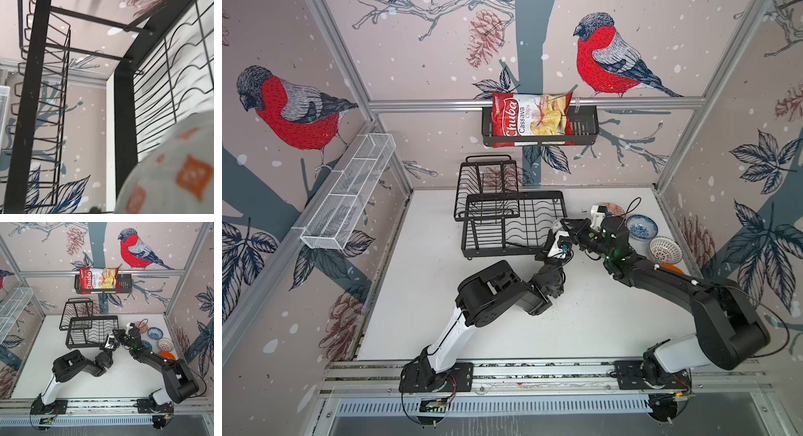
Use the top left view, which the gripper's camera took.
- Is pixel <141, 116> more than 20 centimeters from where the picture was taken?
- yes
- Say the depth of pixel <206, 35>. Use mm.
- 307 millimeters
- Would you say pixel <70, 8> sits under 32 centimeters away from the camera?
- no
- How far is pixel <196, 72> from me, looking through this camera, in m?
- 0.325 meters
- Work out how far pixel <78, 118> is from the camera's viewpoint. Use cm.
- 83.3 centimeters
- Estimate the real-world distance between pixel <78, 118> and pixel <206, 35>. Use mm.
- 590 millimeters
